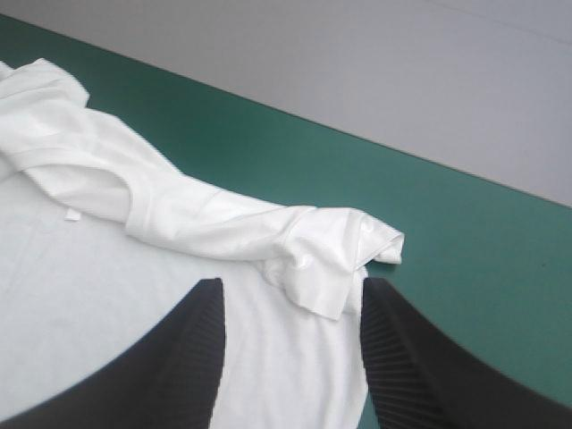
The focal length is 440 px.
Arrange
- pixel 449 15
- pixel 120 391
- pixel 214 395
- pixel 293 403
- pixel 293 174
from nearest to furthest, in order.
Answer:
pixel 120 391, pixel 214 395, pixel 293 403, pixel 293 174, pixel 449 15

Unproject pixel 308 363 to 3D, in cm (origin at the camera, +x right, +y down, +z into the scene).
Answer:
(2.5, 17.6, 46.0)

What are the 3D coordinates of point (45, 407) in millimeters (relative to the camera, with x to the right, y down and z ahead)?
(-35, 31, 65)

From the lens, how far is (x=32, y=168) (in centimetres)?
53.3

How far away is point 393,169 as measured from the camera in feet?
1.976

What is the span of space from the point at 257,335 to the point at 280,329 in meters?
0.025

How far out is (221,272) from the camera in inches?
19.73

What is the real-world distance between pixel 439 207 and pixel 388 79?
0.228 m

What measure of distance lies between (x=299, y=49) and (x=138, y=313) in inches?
18.19

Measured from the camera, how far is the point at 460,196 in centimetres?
58.9

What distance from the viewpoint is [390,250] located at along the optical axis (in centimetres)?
52.2

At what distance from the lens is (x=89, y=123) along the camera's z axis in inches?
22.67

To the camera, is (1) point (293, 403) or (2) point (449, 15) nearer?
(1) point (293, 403)

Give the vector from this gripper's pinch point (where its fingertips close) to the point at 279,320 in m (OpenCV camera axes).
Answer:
(-0.007, 0.105, 0.357)

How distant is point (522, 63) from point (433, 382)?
2.615ft

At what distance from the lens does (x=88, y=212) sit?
52.2 centimetres

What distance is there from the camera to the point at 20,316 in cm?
45.6

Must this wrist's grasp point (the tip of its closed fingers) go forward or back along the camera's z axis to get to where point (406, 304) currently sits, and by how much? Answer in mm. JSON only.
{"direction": "back", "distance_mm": 23}

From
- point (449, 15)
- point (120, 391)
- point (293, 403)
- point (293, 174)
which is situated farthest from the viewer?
point (449, 15)

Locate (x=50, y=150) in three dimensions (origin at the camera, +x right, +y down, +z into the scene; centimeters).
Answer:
(-28.3, -5.2, 53.8)

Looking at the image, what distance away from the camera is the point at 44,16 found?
0.691 m

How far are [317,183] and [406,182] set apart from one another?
120mm

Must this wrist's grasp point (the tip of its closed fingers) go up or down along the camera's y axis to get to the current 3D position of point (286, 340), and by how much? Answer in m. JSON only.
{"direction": "down", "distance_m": 0.123}

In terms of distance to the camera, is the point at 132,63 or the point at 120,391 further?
the point at 132,63

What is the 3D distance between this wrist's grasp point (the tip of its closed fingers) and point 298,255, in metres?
0.374

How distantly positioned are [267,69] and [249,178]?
0.200m
